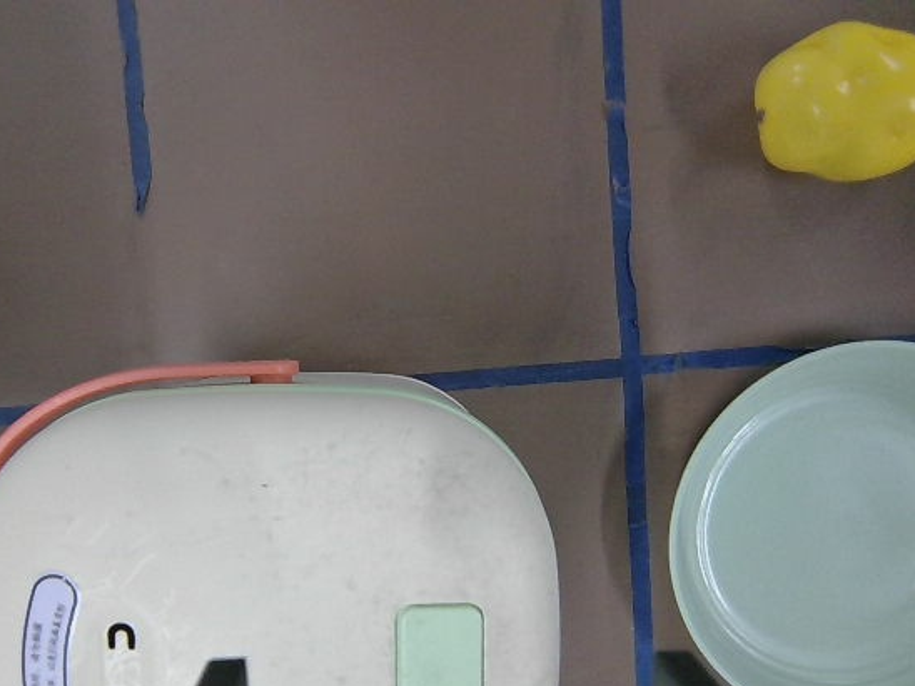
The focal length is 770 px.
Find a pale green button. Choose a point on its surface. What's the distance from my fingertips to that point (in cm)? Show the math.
Where the fingertips would meet: pixel (448, 685), depth ≈ 16.0 cm
Pale green button: pixel (439, 635), depth ≈ 22.9 cm
Ahead = object depth - fingertip depth = 22.9 - 16.0 = 6.9 cm
Right of the fingertips ≈ 0.2 cm
Down from the fingertips ≈ 1.1 cm
Straight-line distance = √(ahead² + right² + down²) = √(6.9² + 0.2² + 1.1²) = 7.0 cm
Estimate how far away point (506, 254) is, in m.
0.397
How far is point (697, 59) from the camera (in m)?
0.386
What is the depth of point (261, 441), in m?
0.228
